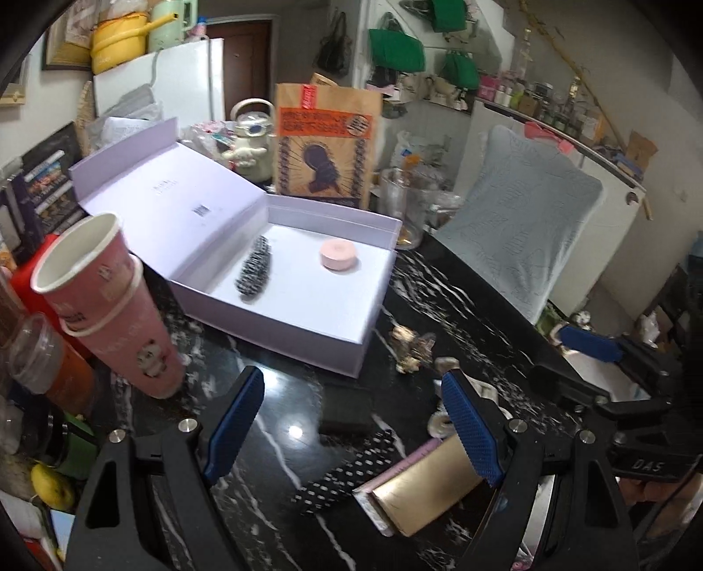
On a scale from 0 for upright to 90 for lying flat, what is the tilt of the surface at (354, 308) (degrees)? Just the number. 88
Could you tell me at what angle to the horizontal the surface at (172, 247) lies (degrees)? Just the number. 26
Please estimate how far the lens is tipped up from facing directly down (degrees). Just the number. 46
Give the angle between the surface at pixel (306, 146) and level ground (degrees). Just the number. 87
